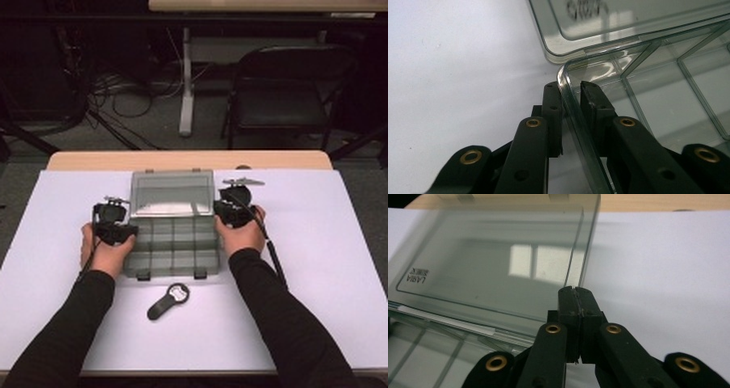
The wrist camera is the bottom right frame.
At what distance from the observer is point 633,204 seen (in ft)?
0.824

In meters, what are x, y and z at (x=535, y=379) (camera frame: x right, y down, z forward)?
(-0.006, 0.025, 0.049)

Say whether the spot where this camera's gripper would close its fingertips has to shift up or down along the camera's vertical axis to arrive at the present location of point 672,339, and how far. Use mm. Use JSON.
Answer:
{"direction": "down", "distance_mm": 26}

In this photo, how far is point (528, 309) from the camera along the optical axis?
16.2cm

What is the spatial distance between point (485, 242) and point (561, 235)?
10.3 centimetres

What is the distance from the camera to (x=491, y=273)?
0.197m

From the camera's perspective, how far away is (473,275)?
20.1cm

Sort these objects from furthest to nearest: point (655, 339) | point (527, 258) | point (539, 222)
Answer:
point (539, 222)
point (527, 258)
point (655, 339)

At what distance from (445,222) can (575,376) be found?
0.306 m

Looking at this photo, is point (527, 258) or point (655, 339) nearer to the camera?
point (655, 339)

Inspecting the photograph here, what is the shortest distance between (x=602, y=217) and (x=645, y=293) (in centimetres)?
11.3

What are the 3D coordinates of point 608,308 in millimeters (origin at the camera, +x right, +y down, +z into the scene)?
(42, 14, 147)

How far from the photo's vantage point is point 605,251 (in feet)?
0.598

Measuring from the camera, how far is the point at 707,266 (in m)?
0.151

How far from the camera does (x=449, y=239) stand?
0.830 feet

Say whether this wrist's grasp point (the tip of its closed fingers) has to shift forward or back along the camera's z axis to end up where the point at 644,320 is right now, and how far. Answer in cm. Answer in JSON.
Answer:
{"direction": "forward", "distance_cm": 2.4}

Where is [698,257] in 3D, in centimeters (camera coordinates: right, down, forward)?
(12.8, -3.1, 15.7)

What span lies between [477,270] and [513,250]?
0.048 metres

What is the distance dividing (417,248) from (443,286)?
0.110 meters

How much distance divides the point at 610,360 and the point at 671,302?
10.9 cm

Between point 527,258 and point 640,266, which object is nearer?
point 640,266

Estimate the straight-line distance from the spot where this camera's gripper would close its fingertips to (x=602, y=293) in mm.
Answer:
54

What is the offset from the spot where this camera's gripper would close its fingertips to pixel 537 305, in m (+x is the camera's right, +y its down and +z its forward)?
(-0.028, 0.005, 0.050)

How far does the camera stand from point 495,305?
6.73 inches

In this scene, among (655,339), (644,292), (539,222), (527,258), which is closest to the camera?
(655,339)

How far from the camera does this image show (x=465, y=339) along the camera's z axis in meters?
0.156
